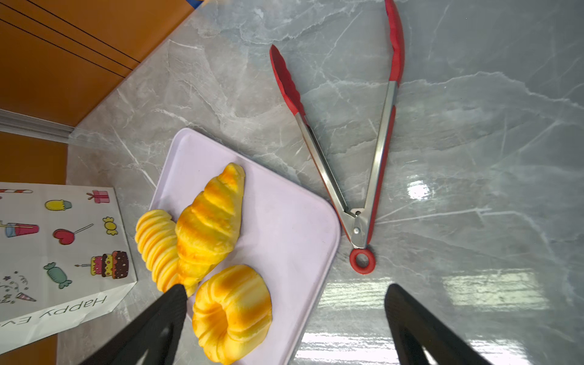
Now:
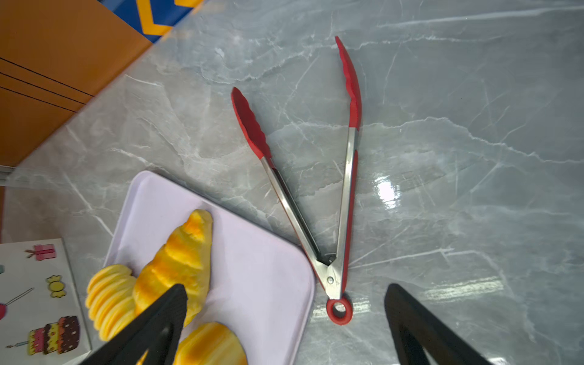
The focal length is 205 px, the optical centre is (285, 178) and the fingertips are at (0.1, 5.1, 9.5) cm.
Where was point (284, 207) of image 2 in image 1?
[316, 163]
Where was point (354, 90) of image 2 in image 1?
[399, 41]
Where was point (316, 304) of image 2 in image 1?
[339, 255]
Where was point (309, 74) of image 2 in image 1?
[350, 31]
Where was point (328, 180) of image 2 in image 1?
[361, 138]
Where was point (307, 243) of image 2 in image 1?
[335, 197]
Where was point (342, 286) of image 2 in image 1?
[368, 237]
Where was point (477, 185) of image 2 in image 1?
[527, 144]
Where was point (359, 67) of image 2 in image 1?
[405, 20]
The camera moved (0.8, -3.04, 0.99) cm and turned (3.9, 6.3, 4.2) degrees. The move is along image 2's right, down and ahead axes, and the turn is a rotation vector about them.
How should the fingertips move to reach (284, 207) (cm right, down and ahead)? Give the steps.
Match in image 1: (316, 163)
Lens distortion: small, but non-square pixels can throw off triangulation
Estimated depth ≈ 20.8 cm
Right of the camera = (x - centre x) * depth / focal length = (284 - 285) * 20.8 / 205 = -0.1 cm
Down from the camera = (y - centre y) * depth / focal length = (207 - 178) * 20.8 / 205 = 2.9 cm
From the fingertips = (right, down, depth) - fingertips = (-0.1, 2.9, 20.8) - (0.1, 5.1, 9.5) = (-0.2, -2.2, 11.3) cm
Between the fingers? no
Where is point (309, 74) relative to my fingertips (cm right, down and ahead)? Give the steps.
Match in image 1: (350, 31)
Lens distortion: small, but non-square pixels can throw off triangulation
Estimated depth ≈ 23.7 cm
Right of the camera ≈ 2.8 cm
Down from the camera ≈ -11.2 cm
From the fingertips = (right, down, depth) - fingertips = (2.8, -11.2, 23.7) - (0.1, 5.1, 9.5) = (2.7, -16.3, 14.2) cm
Between the fingers? no
